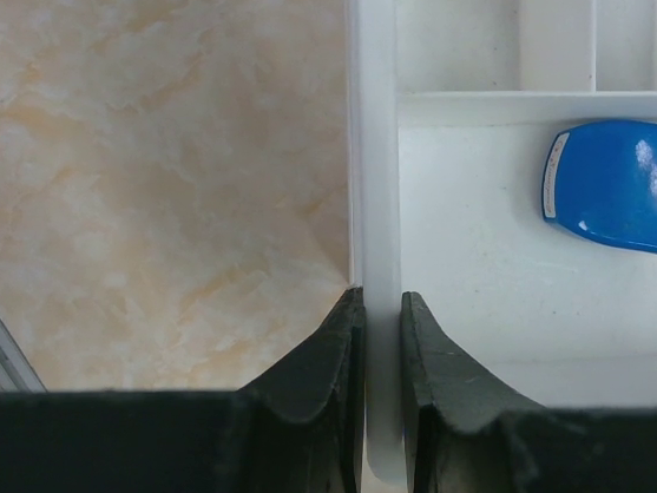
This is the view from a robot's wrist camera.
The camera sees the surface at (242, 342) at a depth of 0.400 metres.
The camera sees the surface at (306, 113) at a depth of 0.380 metres.
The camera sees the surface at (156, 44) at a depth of 0.379 metres.
